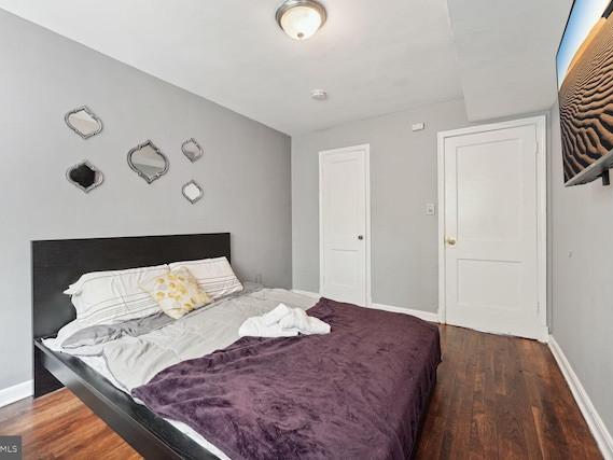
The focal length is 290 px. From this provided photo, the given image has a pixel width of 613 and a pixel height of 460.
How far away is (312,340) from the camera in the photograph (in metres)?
1.66

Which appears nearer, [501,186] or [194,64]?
[194,64]

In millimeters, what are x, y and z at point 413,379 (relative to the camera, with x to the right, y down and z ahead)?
(509, 720, 1422)

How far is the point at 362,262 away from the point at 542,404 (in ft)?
7.28

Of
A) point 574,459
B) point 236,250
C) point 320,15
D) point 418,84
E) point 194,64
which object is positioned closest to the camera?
point 574,459

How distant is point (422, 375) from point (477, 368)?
3.55 feet

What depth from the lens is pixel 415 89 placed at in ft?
9.78

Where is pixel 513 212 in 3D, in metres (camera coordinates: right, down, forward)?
(2.05, -0.17, 2.99)

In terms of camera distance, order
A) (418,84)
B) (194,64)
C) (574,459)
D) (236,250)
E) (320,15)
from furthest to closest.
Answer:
(236,250), (418,84), (194,64), (320,15), (574,459)

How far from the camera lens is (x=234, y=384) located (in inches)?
48.0

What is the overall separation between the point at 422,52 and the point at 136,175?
8.48ft

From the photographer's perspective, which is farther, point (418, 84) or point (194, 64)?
point (418, 84)

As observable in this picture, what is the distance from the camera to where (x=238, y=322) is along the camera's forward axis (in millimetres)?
2001

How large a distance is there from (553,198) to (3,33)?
4.46 m

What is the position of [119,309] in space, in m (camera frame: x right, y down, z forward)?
(-1.33, 0.56, 1.98)

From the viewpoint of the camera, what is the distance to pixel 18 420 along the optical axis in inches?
63.8

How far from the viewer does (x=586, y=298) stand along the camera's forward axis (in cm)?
191

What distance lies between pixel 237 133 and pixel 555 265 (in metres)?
3.53

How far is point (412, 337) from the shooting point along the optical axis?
1.78 m

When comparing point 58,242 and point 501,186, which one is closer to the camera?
point 58,242

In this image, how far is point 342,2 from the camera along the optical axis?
5.92 ft

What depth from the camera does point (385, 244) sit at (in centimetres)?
369

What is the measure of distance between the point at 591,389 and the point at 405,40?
99.4 inches
